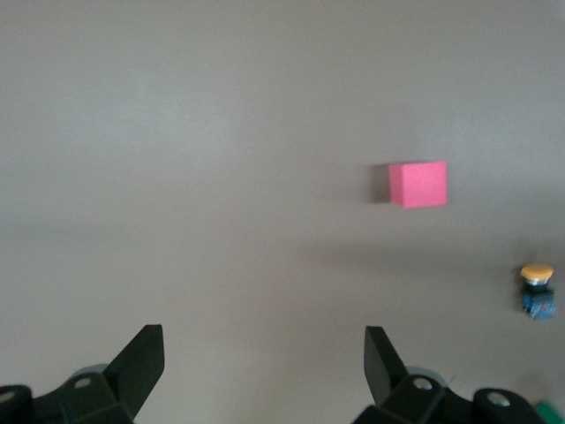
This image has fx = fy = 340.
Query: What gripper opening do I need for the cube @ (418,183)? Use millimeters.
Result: ~78 mm
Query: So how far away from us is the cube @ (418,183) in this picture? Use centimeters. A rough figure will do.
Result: ~46 cm
